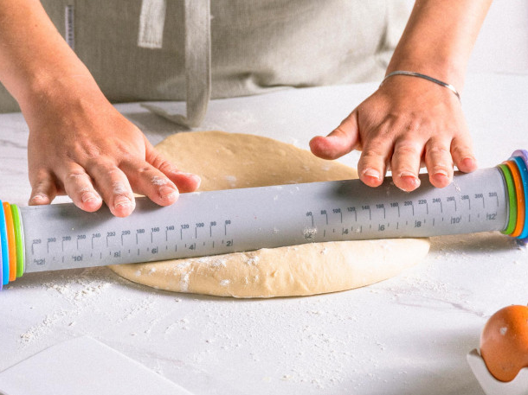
**Question:** does the camera sit more than 100 centimetres from the brown egg @ (x=516, y=341)
**Answer:** no

**Question:** What's the camera depth reading for the orange thickness ring @ (x=10, y=241)? A rough figure will do.
**Answer:** 67 centimetres

**Question:** Range to the surface at (x=273, y=197)? A rough figure will do.
**Answer:** 72 centimetres

